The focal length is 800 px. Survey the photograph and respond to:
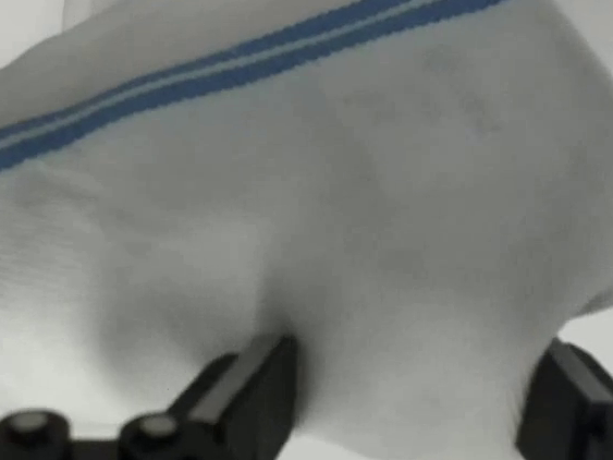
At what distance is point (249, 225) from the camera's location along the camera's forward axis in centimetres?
15.1

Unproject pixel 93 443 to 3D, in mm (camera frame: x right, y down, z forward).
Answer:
(-31, 31, 111)

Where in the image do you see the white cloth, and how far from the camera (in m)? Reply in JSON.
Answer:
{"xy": [347, 201], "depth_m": 0.152}

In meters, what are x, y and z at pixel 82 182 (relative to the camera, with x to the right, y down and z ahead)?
(-0.044, -0.009, 0.153)

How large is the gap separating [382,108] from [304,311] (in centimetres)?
4.2

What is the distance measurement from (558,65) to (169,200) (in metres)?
0.078

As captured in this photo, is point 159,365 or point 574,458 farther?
point 159,365

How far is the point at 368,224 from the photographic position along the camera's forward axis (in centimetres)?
15.2

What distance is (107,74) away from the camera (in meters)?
0.170

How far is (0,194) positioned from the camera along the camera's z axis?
15.4 cm

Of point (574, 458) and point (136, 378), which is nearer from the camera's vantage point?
point (574, 458)

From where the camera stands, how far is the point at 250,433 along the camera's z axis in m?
0.119

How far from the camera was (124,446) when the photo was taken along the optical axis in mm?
110

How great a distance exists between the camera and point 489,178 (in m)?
0.153

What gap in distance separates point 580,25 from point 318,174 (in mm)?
263

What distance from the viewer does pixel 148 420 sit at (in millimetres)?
118

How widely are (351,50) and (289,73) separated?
0.013 metres
